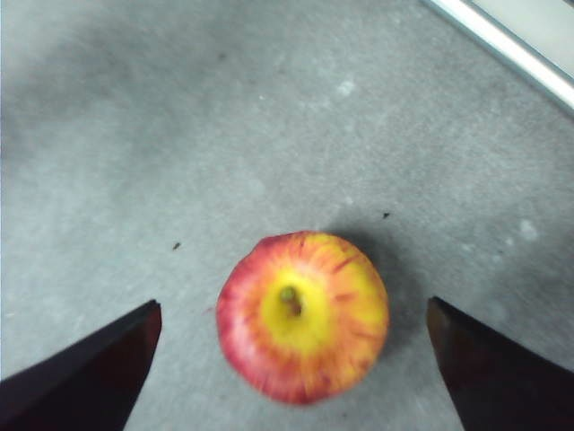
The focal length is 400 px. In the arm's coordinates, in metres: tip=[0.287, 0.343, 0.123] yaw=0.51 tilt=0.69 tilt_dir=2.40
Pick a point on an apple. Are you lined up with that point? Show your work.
Apple: at (303, 314)
Where the gripper would land if it went straight down: (316, 314)
Offset right in the picture ≈ -0.005 m
Offset up in the picture ≈ -0.001 m
Picture right, in the arm's axes = (cos(yaw), sin(yaw)) = (cos(0.51), sin(0.51)) = (0.873, 0.488)
Picture up, in the arm's axes = (-sin(yaw), cos(yaw)) = (-0.488, 0.873)
Move = offset right × picture right + offset up × picture up = -0.005 × (0.873, 0.488) + (-0.001) × (-0.488, 0.873) = (-0.004, -0.003) m
Target = tip + move = (0.287, 0.343) + (-0.004, -0.003) = (0.283, 0.340) m
Length of the move = √((-0.004)² + (-0.003)²) = 0.005 m
Lined up (within 0.02 m)? 0.005 < 0.02, so yes
